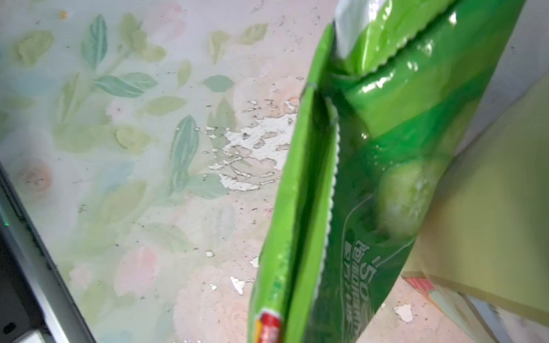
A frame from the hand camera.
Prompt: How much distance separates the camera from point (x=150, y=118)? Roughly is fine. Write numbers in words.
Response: three hundred twelve millimetres

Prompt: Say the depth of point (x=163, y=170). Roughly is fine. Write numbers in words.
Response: two hundred ninety-seven millimetres

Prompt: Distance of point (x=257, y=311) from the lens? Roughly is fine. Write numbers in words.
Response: seventy millimetres

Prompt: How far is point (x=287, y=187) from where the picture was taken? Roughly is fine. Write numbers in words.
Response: seventy-eight millimetres

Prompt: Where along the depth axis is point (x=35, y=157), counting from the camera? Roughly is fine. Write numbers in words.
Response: three hundred twenty-five millimetres

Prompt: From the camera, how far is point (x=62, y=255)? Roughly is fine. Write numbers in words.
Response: two hundred ninety-nine millimetres

